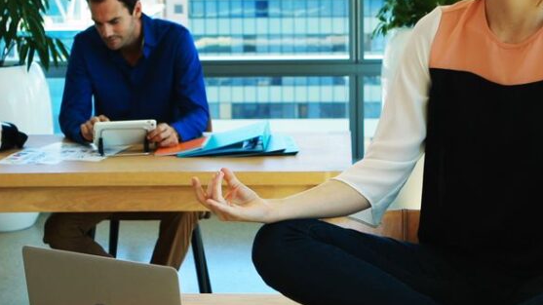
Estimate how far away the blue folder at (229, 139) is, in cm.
324.8
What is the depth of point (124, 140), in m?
3.29
